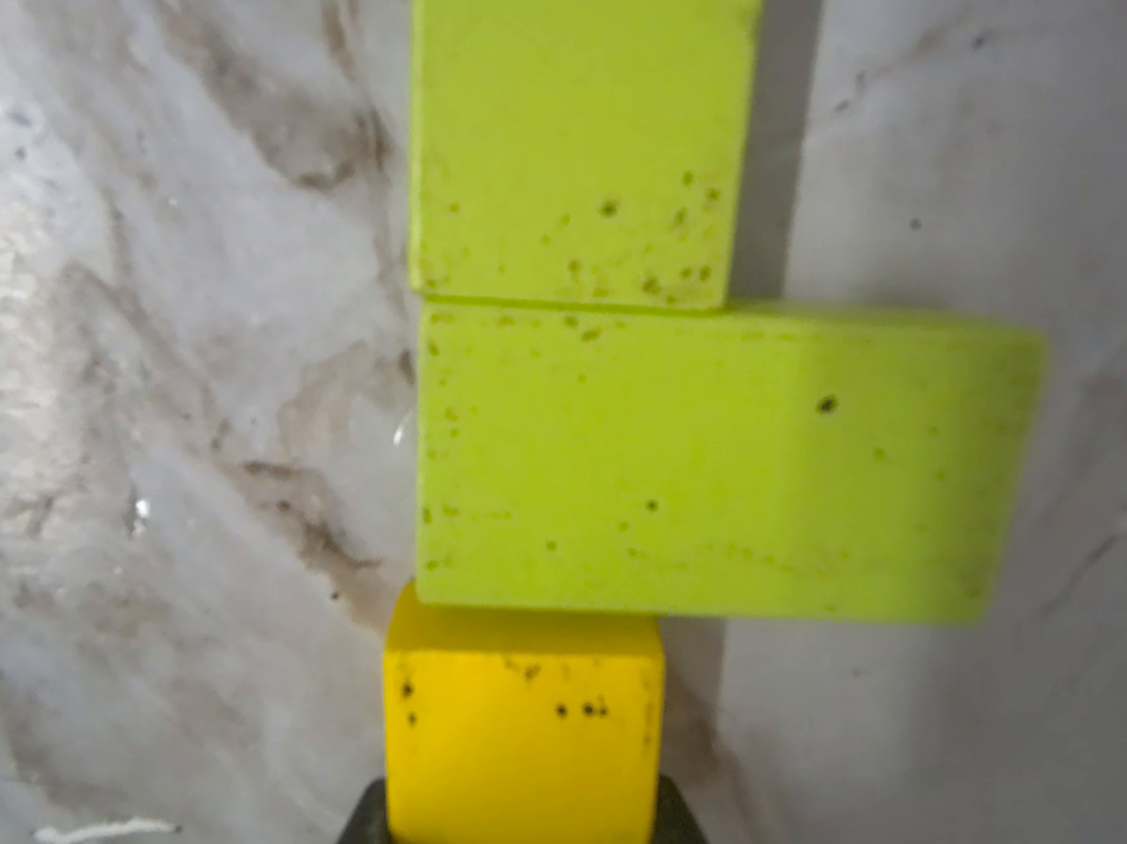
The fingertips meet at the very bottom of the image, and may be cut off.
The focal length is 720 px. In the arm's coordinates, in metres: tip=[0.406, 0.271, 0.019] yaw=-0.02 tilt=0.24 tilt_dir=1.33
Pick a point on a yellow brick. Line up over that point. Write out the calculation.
Yellow brick: at (524, 726)
Spot straight below the gripper: (526, 817)
Gap right in the image ~ -0.001 m
Gap up in the image ~ 0.022 m
Image right, in the arm's axes = (cos(yaw), sin(yaw)) = (cos(-0.02), sin(-0.02)) = (1.000, -0.020)
Image up, in the arm's axes = (-sin(yaw), cos(yaw)) = (0.020, 1.000)
Move = gap right * image right + gap up * image up = -0.001 * (1.000, -0.020) + 0.022 * (0.020, 1.000) = (-0.001, 0.022) m
Goal = tip + move = (0.406, 0.271) + (-0.001, 0.022) = (0.405, 0.293) m
Distance to move = sqrt((-0.001)**2 + 0.022**2) = 0.022 m
Lined up before the move (within 0.02 m)? 0.022 >= 0.02, so no
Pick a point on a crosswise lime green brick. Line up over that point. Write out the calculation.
Crosswise lime green brick: at (717, 463)
Spot straight below the gripper: (526, 817)
Gap right in the image ~ 0.017 m
Gap up in the image ~ 0.050 m
Image right, in the arm's axes = (cos(yaw), sin(yaw)) = (cos(-0.02), sin(-0.02)) = (1.000, -0.020)
Image up, in the arm's axes = (-sin(yaw), cos(yaw)) = (0.020, 1.000)
Move = gap right * image right + gap up * image up = 0.017 * (1.000, -0.020) + 0.050 * (0.020, 1.000) = (0.018, 0.050) m
Goal = tip + move = (0.406, 0.271) + (0.018, 0.050) = (0.424, 0.321) m
Distance to move = sqrt(0.018**2 + 0.050**2) = 0.053 m
Lined up before the move (within 0.02 m)? 0.053 >= 0.02, so no
